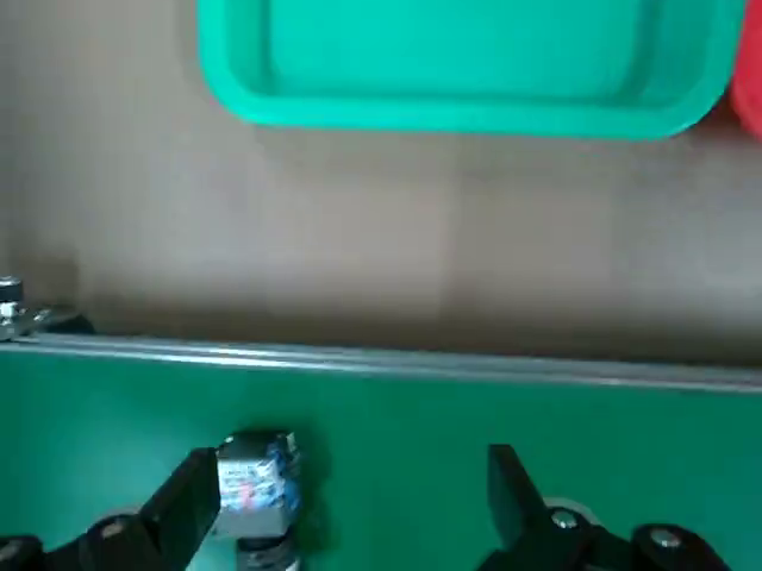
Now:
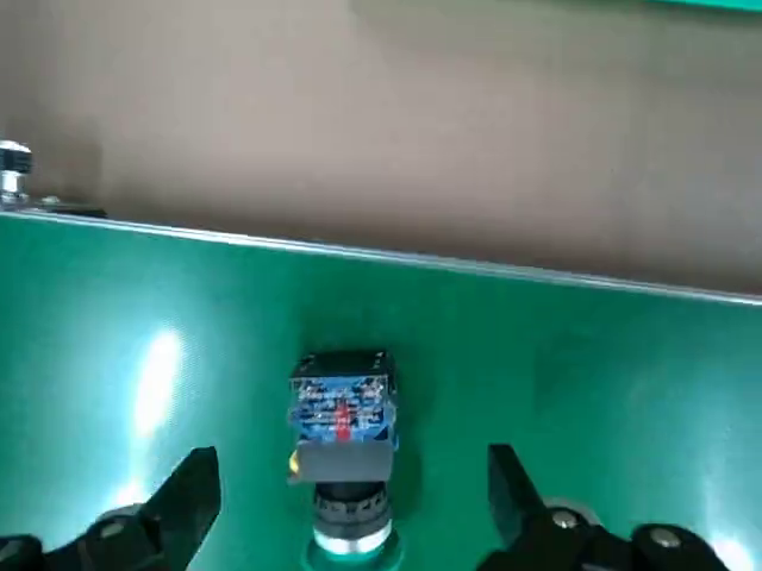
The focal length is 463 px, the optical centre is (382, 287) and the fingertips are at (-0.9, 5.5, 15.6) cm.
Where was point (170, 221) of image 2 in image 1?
[137, 325]
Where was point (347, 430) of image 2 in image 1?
[251, 500]
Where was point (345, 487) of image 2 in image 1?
[256, 540]
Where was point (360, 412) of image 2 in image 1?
[256, 487]
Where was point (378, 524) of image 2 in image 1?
[286, 563]
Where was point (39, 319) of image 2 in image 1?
[32, 427]
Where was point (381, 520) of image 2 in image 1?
[287, 560]
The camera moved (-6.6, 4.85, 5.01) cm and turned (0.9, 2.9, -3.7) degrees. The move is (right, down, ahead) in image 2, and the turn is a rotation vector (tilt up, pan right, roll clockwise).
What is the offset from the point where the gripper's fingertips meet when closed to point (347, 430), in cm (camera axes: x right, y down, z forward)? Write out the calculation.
In image 1: (251, 500)
Lens distortion: small
Without the rotation = (251, 500) rotated by (-0.9, -2.9, 3.7) degrees = (210, 503)
Parallax in x = 210 − 347 = -137 px
Pixels from centre = 210 − 382 = -172 px
Depth = (focal length × move right − pixels from centre × move ahead) ÷ parallax = (463 × (-6.6) − (-172) × 5.01) ÷ (-137) = (-3055.8 − (-861.72)) ÷ (-137) = -2194.08 ÷ (-137) = 16.0 cm
Right of the camera = (x − centre x) × depth ÷ focal length = (347 − 382) × 16.0 ÷ 463 = -1.2 cm
Down from the camera = (y − centre y) × depth ÷ focal length = (430 − 287) × 16.0 ÷ 463 = 4.9 cm
From the fingertips = (right, down, depth) − fingertips = (-1.2, 4.9, 16.0) − (-0.9, 5.5, 15.6) = (-0.3, -0.6, 0.4) cm
Would the fingertips close on that exact spot? maybe
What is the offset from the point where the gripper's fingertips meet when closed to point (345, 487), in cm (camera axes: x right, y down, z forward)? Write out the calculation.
In image 1: (256, 540)
Lens distortion: small
Without the rotation = (256, 540) rotated by (-0.9, -2.9, 3.7) degrees = (212, 544)
Parallax in x = 212 − 345 = -133 px
Pixels from centre = 212 − 382 = -170 px
Depth = (focal length × move right − pixels from centre × move ahead) ÷ parallax = (463 × (-6.6) − (-170) × 5.01) ÷ (-133) = (-3055.8 − (-851.7)) ÷ (-133) = -2204.1 ÷ (-133) = 16.6 cm
Right of the camera = (x − centre x) × depth ÷ focal length = (345 − 382) × 16.6 ÷ 463 = -1.3 cm
Down from the camera = (y − centre y) × depth ÷ focal length = (487 − 287) × 16.6 ÷ 463 = 7.2 cm
From the fingertips = (right, down, depth) − fingertips = (-1.3, 7.2, 16.6) − (-0.9, 5.5, 15.6) = (-0.4, 1.7, 1.0) cm
Would the fingertips close on that exact spot? no
